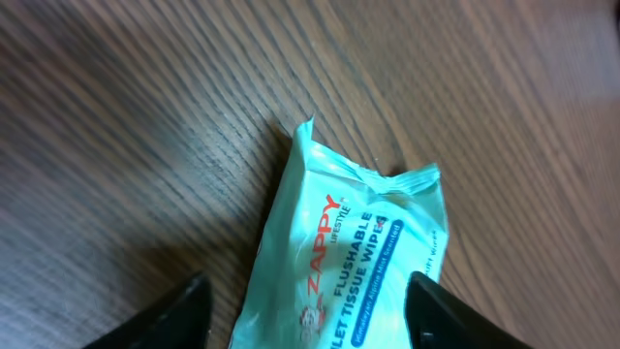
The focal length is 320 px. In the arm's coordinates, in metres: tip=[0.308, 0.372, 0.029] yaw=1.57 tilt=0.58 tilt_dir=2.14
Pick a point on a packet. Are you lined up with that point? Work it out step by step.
Packet: pixel (356, 232)
Where the gripper would land: (291, 274)
Gap right in the image ≈ 0.022 m
Gap up in the image ≈ 0.012 m
Image right, in the arm's axes = (cos(yaw), sin(yaw)) = (cos(1.57), sin(1.57)) = (0.001, 1.000)
Image up, in the arm's axes = (-sin(yaw), cos(yaw)) = (-1.000, 0.001)
Move = gap right × image right + gap up × image up = 0.022 × (0.001, 1.000) + 0.012 × (-1.000, 0.001) = (-0.012, 0.022) m
Goal = tip + move = (0.308, 0.372) + (-0.012, 0.022) = (0.296, 0.394) m
Distance to move = √((-0.012)² + 0.022²) = 0.025 m
Lined up (within 0.02 m)? 0.025 ≥ 0.02, so no
